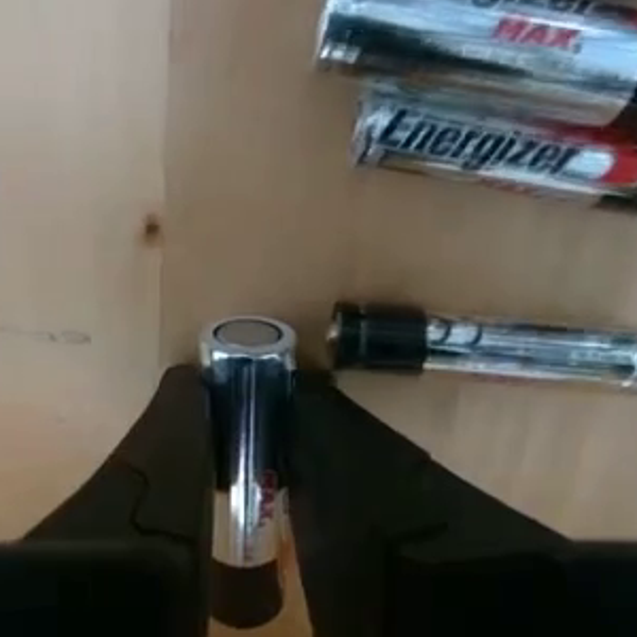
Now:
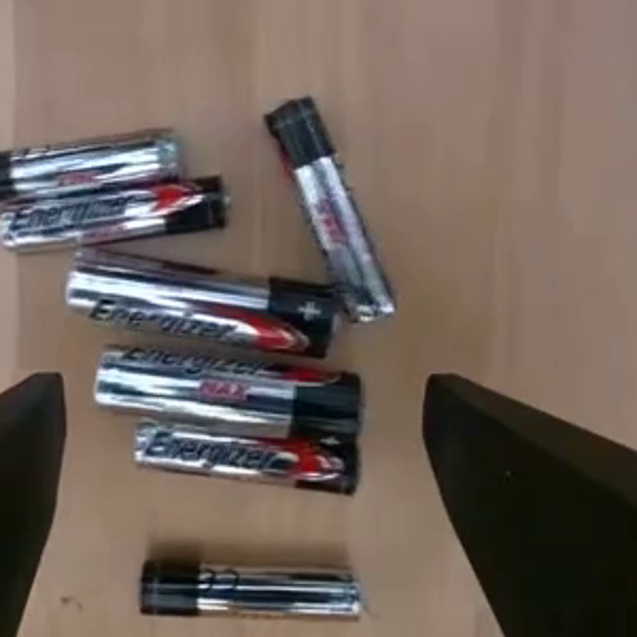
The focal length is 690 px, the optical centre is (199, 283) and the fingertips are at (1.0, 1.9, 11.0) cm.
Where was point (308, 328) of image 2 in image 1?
out of view
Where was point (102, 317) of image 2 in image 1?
out of view
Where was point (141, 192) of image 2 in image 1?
out of view
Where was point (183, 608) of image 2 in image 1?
[402, 361]
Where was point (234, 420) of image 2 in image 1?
[534, 91]
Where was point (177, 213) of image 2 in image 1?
out of view
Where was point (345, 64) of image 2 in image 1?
out of view
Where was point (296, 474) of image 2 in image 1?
[604, 185]
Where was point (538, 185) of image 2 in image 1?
out of view
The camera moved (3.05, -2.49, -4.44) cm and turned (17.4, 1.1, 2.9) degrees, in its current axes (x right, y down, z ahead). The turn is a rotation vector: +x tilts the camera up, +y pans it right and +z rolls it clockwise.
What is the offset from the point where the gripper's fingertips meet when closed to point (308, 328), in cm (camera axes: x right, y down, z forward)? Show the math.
Same point in image 1: out of view, so can't triangulate
Depth ≈ 12.6 cm
Right of the camera = (x - centre x) * depth / focal length = (308 - 199) * 12.6 / 690 = 2.0 cm
Down from the camera = (y - centre y) * depth / focal length = (328 - 283) * 12.6 / 690 = 0.8 cm
Offset = (right, down, depth) - fingertips = (2.0, 0.8, 12.6) - (1.0, 1.9, 11.0) = (1.0, -1.1, 1.6) cm
Would the fingertips close on that exact spot? no
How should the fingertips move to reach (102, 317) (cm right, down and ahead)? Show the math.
Same point in image 1: out of view, so can't triangulate
Depth ≈ 13.1 cm
Right of the camera = (x - centre x) * depth / focal length = (102 - 199) * 13.1 / 690 = -1.8 cm
Down from the camera = (y - centre y) * depth / focal length = (317 - 283) * 13.1 / 690 = 0.6 cm
Offset = (right, down, depth) - fingertips = (-1.8, 0.6, 13.1) - (1.0, 1.9, 11.0) = (-2.8, -1.3, 2.1) cm
Would the fingertips close on that exact spot? no
